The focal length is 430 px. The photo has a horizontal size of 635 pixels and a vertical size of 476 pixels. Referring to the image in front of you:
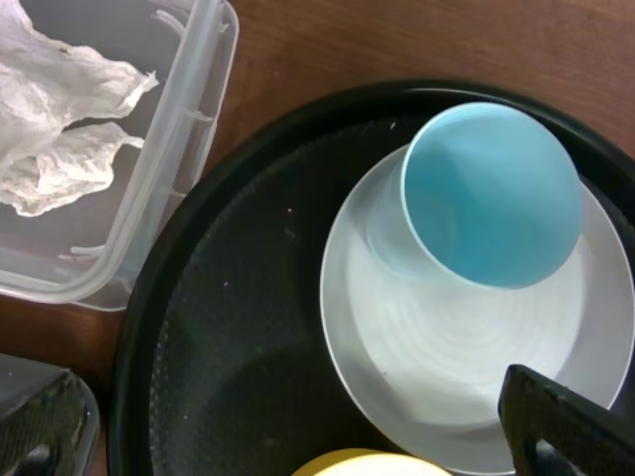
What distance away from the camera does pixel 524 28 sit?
12.15 inches

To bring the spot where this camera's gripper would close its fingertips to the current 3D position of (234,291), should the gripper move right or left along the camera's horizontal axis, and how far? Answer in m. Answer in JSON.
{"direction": "left", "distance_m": 0.040}

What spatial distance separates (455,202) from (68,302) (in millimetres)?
218

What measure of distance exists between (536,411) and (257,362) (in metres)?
0.17

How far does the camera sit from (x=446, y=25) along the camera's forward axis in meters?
0.30

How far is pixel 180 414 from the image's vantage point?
0.719ft

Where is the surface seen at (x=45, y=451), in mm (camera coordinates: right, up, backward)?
(-52, -41, -79)

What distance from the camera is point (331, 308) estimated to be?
0.759 feet

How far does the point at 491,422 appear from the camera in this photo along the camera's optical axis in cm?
25.0

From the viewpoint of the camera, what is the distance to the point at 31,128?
0.20 m

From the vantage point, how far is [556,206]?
18.6 centimetres

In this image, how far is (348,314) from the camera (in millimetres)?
242

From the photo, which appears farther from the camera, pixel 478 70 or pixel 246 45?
pixel 478 70

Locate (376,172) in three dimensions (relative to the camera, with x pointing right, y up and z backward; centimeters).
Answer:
(3.2, 3.6, -24.0)

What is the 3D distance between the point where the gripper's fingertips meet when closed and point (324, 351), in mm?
149

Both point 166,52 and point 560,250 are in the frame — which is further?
point 166,52

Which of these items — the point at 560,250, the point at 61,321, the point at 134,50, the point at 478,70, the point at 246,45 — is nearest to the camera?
the point at 560,250

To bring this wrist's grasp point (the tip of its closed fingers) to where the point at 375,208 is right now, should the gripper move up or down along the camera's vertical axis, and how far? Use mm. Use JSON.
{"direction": "up", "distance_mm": 49}

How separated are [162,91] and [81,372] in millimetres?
158

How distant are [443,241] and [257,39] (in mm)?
169

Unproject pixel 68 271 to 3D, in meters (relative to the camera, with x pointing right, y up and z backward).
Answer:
(-0.129, -0.017, -0.214)

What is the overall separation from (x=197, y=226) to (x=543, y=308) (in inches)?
8.32

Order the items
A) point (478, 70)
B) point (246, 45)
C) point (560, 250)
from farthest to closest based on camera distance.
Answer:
point (478, 70) → point (246, 45) → point (560, 250)

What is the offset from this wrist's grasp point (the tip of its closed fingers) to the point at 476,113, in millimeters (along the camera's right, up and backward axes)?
(72, 86, -88)

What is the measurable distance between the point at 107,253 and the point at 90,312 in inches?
1.29

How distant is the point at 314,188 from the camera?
0.832 feet
